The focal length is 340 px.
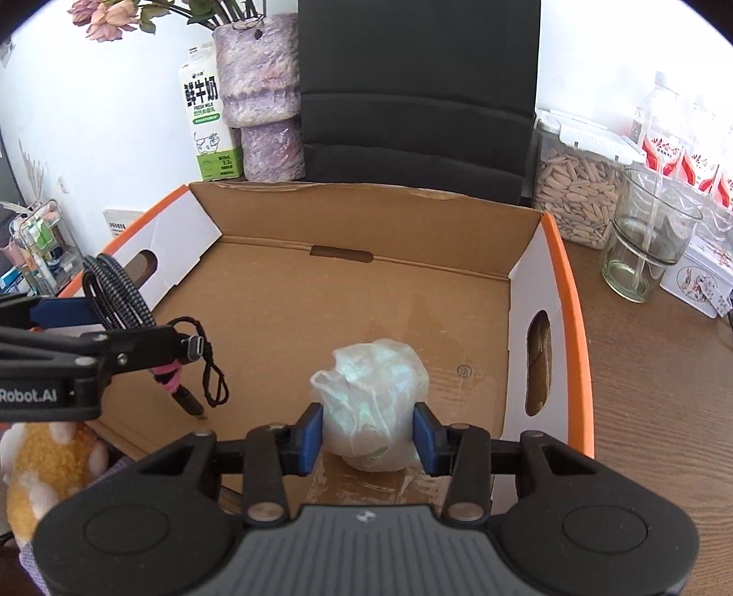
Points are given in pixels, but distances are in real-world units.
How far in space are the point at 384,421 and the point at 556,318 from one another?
4.21 inches

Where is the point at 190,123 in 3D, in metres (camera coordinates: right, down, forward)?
(-0.267, -0.314, 0.394)

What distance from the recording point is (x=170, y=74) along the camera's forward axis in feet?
1.43

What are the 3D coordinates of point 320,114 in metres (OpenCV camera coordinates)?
(-0.052, -0.241, 0.321)

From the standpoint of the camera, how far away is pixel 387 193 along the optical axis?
22.7cm

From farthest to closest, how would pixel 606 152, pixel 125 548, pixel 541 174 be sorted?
pixel 541 174 > pixel 606 152 > pixel 125 548

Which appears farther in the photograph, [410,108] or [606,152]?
[410,108]

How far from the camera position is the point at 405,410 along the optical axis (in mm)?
129

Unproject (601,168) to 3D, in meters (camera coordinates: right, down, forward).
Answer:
(0.220, -0.153, 0.237)

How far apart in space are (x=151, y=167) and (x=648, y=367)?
96.9 cm

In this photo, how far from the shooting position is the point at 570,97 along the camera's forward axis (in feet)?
0.90

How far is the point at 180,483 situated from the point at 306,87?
38.8cm

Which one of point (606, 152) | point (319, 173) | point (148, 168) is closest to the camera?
point (606, 152)

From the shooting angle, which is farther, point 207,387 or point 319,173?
point 319,173

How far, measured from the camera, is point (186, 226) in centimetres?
27.7

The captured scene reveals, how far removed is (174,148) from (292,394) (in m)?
0.68

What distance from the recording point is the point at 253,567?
4.1 centimetres

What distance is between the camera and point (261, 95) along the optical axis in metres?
0.32

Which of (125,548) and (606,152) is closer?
(125,548)

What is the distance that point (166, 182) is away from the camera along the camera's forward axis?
2.159 ft

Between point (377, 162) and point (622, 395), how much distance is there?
32.2 cm

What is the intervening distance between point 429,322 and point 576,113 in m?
0.33

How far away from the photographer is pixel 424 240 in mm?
249
